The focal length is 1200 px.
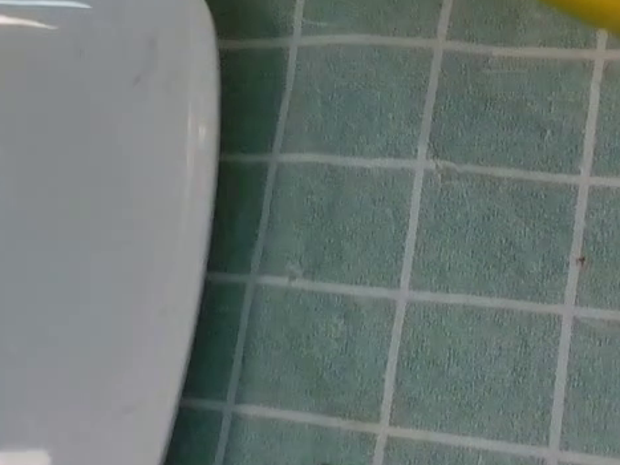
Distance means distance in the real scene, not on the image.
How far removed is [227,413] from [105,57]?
0.13 meters

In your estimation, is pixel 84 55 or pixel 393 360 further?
pixel 84 55

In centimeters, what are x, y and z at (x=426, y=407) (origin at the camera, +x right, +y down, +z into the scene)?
(3.3, 4.9, 33.8)

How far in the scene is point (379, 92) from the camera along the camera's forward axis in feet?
1.22

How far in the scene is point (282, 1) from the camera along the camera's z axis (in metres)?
0.40

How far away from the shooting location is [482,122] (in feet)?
1.19

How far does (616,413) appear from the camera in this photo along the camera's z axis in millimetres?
323

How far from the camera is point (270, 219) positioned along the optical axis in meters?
0.37

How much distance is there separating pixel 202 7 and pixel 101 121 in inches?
2.06

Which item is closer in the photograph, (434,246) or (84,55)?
(434,246)

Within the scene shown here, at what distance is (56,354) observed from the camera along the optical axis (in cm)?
37.4

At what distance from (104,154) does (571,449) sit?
174 mm

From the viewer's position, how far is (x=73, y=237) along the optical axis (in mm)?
386

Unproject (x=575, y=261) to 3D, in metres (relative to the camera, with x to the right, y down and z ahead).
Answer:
(0.074, 0.008, 0.341)

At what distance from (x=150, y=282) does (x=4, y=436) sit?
0.218 feet

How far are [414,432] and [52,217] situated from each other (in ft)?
0.46

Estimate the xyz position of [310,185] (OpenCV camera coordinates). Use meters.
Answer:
(0.000, -0.015, 0.371)

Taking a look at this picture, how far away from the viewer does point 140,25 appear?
0.39m

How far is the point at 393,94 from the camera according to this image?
1.217 ft

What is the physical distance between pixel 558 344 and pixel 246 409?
3.61 inches

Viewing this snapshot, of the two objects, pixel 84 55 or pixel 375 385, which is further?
pixel 84 55
